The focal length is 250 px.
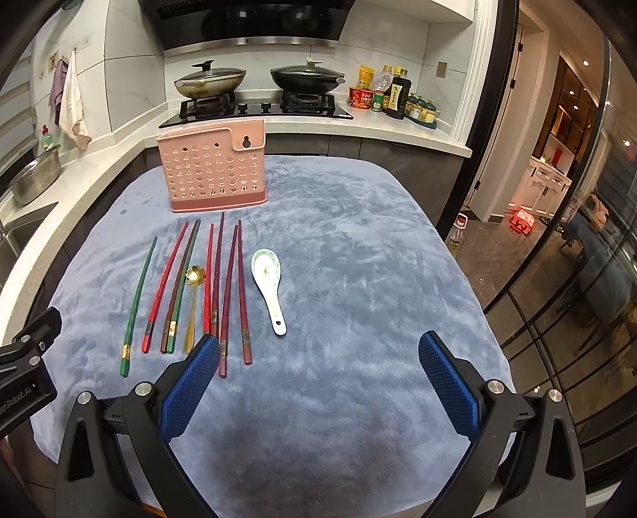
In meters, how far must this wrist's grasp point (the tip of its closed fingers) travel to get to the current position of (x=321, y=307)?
0.155

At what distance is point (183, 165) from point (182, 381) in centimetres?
38.4

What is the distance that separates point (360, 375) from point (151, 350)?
23.0 centimetres

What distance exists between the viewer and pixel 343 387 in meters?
0.221

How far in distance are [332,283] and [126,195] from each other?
543 millimetres

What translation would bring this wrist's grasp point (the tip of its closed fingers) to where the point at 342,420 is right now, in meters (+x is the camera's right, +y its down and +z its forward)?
(0.020, 0.106, 0.069)

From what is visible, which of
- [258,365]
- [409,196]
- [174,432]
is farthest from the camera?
[409,196]

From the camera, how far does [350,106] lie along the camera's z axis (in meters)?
1.065

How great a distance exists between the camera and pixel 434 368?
9.0 centimetres

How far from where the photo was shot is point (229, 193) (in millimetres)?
393

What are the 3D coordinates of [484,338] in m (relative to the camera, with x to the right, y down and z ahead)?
(0.216, 0.093, 0.263)

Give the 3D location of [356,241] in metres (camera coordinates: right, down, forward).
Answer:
(0.056, -0.039, 0.368)

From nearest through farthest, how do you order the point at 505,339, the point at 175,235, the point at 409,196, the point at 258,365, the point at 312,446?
the point at 312,446, the point at 258,365, the point at 175,235, the point at 409,196, the point at 505,339

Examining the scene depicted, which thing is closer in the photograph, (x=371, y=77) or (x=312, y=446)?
(x=312, y=446)

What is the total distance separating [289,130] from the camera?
2.397 feet

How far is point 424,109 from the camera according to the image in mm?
949

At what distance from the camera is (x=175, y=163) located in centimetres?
33.4

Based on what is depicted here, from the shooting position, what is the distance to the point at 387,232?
38.8cm

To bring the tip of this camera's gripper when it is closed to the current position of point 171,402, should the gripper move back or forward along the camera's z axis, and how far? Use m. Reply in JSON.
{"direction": "back", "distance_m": 0.069}

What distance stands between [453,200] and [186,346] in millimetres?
1257

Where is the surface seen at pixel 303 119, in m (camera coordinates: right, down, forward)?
(-0.057, -0.521, 0.755)

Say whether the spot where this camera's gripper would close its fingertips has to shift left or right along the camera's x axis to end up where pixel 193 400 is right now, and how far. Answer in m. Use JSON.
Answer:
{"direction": "left", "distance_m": 0.050}

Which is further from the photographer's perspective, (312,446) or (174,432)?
(312,446)

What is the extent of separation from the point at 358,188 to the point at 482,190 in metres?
2.172

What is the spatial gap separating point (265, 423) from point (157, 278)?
0.782 ft

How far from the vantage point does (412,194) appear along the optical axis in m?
1.024

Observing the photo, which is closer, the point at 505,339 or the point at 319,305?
the point at 319,305
